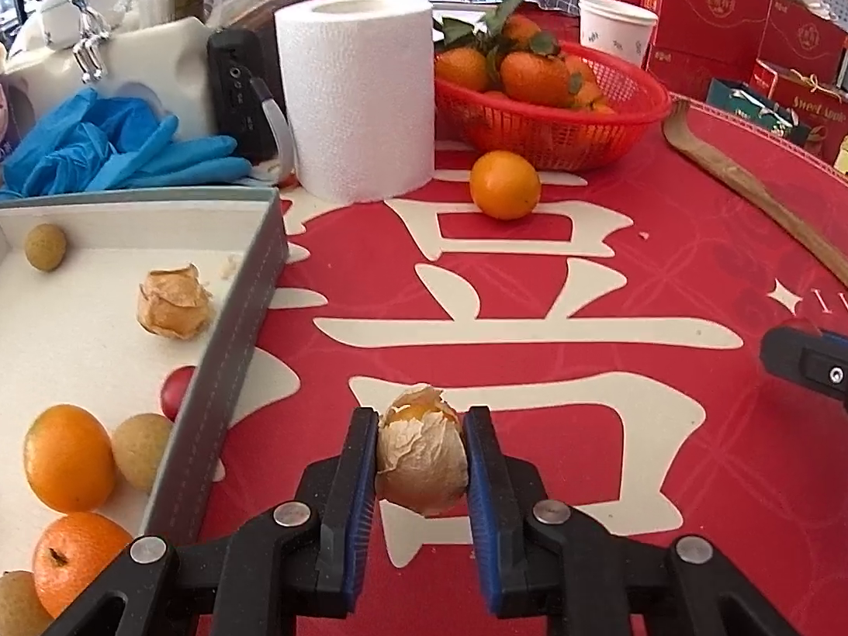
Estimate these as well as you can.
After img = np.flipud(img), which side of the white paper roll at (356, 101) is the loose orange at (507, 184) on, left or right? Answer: right
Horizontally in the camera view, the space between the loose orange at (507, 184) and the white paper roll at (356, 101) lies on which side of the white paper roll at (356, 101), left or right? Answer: right
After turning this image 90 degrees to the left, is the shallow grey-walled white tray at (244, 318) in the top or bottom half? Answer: bottom
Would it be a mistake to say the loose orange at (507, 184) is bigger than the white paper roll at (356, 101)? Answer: yes
